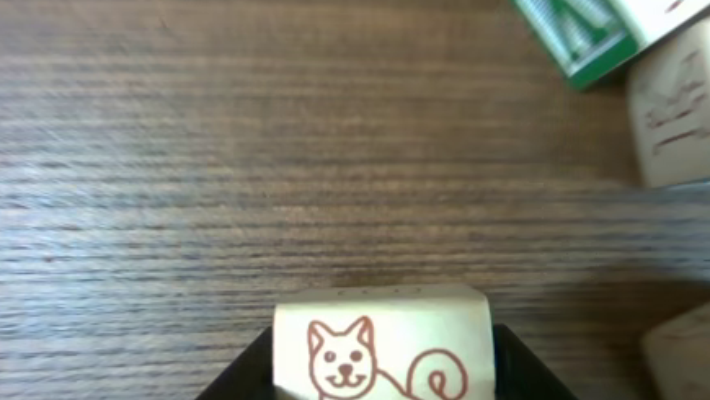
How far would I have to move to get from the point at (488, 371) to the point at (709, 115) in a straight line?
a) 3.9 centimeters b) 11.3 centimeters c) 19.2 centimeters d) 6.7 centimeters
d
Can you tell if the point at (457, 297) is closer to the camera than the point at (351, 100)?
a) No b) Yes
b
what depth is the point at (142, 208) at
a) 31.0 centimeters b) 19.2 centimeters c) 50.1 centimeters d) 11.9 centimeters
d
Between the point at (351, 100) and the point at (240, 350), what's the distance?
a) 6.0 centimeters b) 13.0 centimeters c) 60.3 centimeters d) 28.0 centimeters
a
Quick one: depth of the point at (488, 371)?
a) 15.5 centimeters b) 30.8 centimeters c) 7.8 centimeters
c
